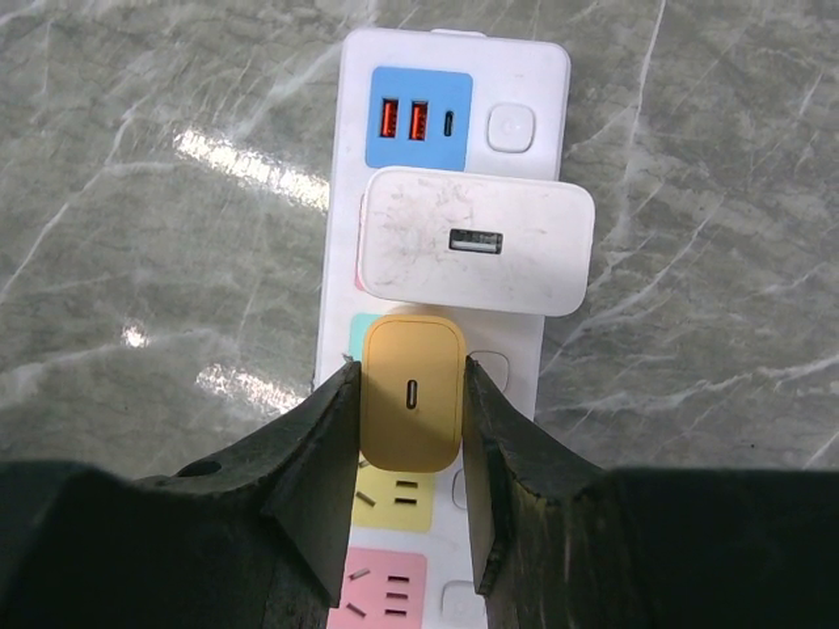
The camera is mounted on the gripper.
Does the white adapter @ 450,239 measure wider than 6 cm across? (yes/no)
No
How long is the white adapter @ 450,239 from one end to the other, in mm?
Somewhere around 53 mm.
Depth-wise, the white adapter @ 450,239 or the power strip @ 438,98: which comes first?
the white adapter
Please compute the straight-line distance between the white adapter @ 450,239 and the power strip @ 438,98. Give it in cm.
I'd say 7.5 cm.
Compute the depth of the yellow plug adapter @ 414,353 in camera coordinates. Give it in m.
Close to 0.135 m.
